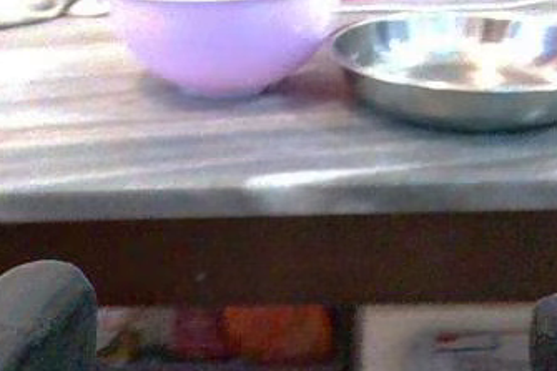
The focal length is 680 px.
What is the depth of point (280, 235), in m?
0.32
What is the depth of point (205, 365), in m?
1.00
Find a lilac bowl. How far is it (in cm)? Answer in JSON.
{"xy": [220, 24], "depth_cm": 34.3}
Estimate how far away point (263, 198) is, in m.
0.31
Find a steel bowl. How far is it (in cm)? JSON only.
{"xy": [433, 69], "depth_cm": 40.6}
